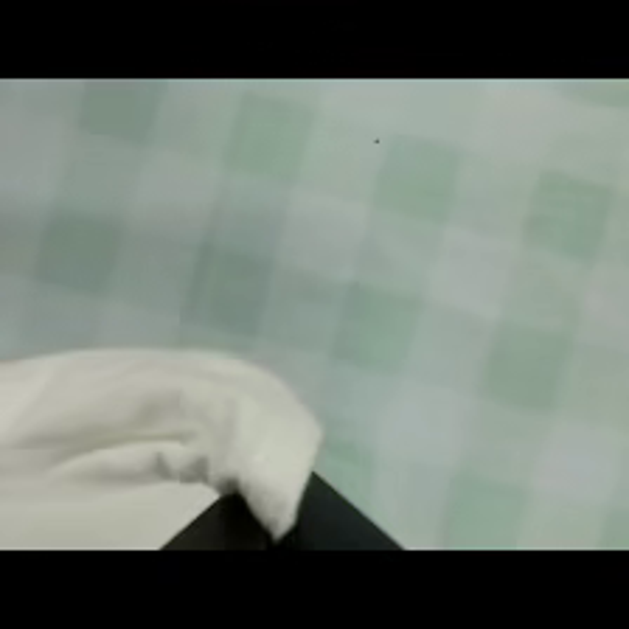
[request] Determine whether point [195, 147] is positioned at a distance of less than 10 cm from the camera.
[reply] No.
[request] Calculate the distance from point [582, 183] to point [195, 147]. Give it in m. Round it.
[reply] 0.19 m
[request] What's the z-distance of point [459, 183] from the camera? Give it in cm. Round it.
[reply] Looks like 32 cm.
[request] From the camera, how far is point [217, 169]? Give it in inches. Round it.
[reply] Depth: 13 in.
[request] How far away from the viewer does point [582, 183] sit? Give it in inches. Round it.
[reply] The depth is 13 in.
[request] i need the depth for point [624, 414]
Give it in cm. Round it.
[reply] Somewhere near 32 cm.
